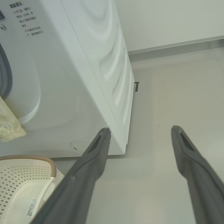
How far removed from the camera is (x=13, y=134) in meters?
0.449

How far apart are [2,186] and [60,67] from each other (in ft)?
1.616

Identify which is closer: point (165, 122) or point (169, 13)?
point (165, 122)

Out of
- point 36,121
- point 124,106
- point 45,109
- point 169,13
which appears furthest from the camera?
point 169,13

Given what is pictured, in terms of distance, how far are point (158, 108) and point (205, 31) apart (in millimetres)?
448

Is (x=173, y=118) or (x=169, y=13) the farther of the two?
(x=169, y=13)

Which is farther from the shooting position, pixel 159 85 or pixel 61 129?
pixel 159 85

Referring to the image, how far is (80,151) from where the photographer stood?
1.728ft

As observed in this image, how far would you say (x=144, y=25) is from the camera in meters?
0.686

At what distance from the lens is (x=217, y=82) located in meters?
0.577

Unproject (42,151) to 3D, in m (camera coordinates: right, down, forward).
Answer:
(-0.236, 0.138, 0.571)

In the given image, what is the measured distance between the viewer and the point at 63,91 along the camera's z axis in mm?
324

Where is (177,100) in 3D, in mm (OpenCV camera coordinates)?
(270, -48, 599)

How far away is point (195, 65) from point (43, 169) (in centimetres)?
76.2

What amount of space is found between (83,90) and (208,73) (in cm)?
60.4

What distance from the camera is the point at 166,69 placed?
748mm

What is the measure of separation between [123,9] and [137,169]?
0.655 meters

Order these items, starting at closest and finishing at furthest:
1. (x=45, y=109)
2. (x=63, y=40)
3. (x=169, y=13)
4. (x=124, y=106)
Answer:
(x=63, y=40)
(x=45, y=109)
(x=124, y=106)
(x=169, y=13)

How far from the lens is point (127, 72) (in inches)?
24.76

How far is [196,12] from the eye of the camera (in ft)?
1.965

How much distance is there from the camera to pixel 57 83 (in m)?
0.312

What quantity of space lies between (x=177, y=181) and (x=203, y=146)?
140mm

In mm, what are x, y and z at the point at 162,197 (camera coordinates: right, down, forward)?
(137, 236, 400)
